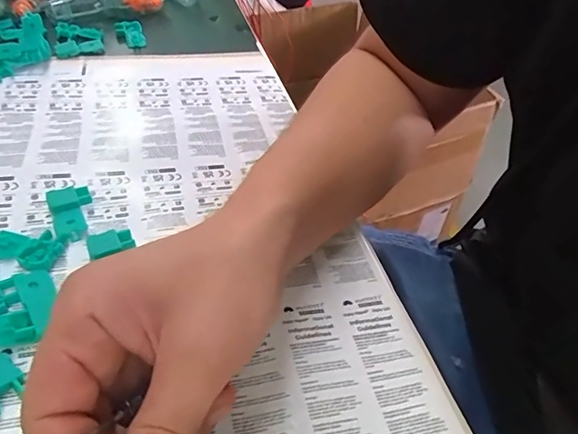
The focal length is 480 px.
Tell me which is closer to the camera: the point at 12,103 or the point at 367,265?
the point at 367,265

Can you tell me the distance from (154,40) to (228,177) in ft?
0.754

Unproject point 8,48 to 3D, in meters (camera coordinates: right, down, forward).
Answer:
(-0.246, -0.148, 0.410)

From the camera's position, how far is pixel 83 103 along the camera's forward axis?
38.8 cm

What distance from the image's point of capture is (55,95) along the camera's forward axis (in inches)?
15.30

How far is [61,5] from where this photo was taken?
48.3 centimetres

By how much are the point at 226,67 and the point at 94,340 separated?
0.350 m

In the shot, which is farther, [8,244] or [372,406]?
[8,244]

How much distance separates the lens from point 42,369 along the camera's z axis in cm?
16.3

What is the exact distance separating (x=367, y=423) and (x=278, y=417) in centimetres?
4.1

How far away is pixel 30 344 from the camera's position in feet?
0.762

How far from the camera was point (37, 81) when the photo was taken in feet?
1.318

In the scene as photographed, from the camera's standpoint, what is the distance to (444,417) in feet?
0.764

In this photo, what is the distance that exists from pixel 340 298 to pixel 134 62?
1.026 ft

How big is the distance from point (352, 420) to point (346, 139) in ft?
0.499

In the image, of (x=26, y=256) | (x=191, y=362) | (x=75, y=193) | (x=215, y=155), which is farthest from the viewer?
(x=215, y=155)

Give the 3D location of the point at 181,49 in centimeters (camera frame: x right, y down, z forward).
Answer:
(-11.0, -17.2, 48.2)

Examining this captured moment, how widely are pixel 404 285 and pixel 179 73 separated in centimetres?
27.3

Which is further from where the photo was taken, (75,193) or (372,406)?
(75,193)

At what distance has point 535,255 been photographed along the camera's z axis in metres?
0.277

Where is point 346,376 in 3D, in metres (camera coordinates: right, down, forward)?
(0.028, 0.079, 0.242)

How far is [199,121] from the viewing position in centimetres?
38.6

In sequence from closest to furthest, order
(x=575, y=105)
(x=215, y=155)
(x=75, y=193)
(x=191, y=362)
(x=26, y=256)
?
1. (x=191, y=362)
2. (x=575, y=105)
3. (x=26, y=256)
4. (x=75, y=193)
5. (x=215, y=155)
